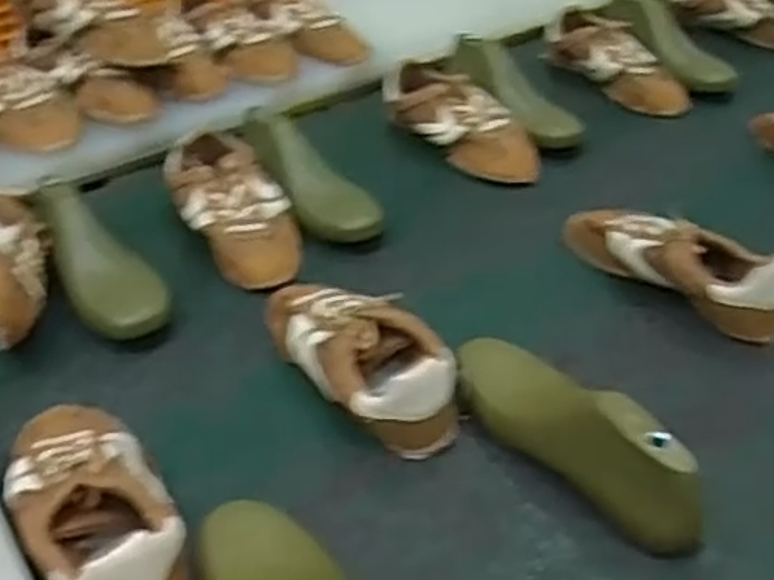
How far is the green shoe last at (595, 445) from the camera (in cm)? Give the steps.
Edges: (458, 348), (703, 533)
Actual size ≈ 22.2 cm
Size in pixels = √((703 - 458)² + (533 - 348)²) = 307 px
Focal length ≈ 940 px
Distance from the camera = focal length · actual size / size in pixels = 940 · 22.2 / 307 = 68.0 cm
